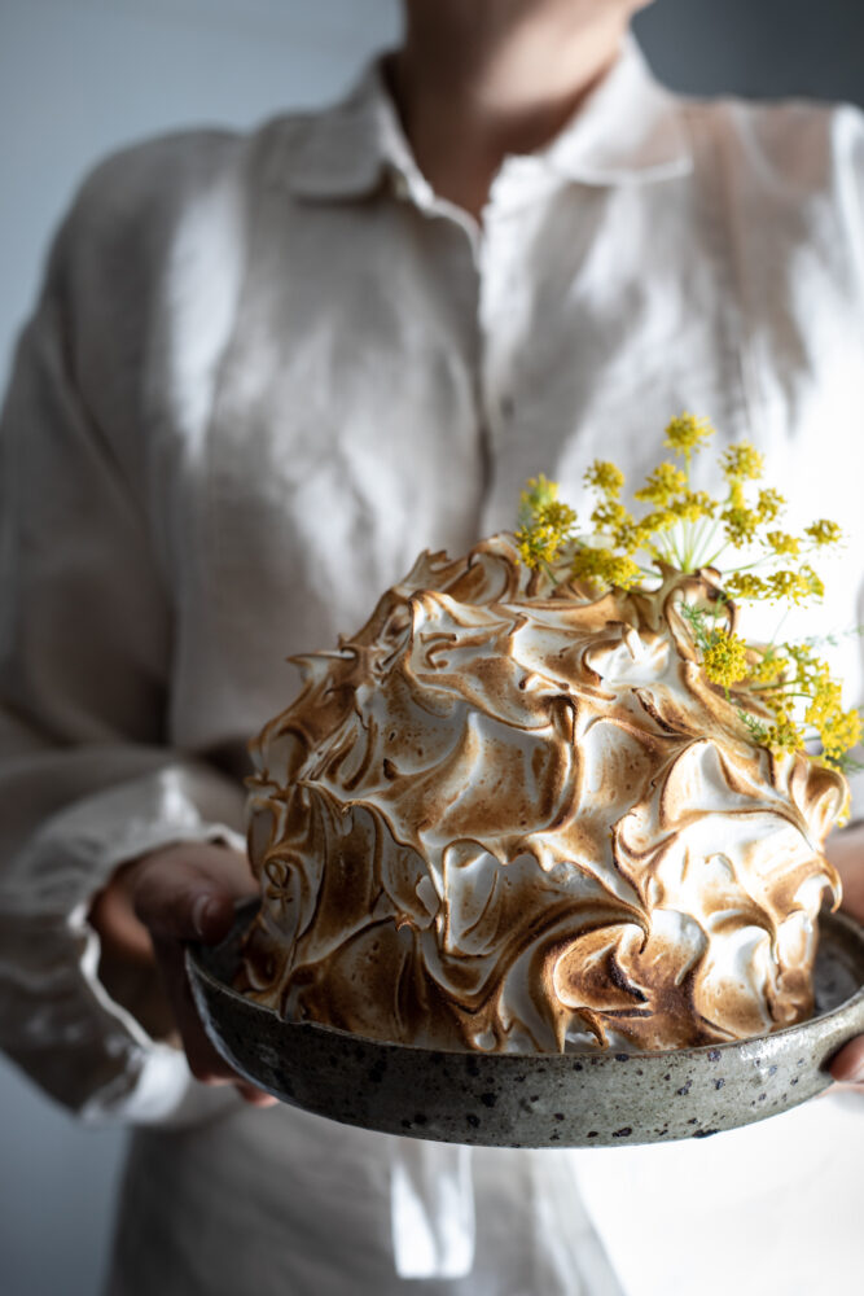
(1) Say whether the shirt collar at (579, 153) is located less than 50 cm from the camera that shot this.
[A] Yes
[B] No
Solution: B
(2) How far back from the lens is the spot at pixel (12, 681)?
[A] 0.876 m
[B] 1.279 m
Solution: A
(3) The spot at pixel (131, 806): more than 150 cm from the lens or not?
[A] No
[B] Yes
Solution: A
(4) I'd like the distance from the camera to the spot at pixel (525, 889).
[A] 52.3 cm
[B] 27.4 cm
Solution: A
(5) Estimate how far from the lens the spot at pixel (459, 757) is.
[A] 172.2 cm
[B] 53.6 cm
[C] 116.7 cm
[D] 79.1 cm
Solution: B
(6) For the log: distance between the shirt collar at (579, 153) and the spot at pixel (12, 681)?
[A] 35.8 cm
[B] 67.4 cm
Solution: A
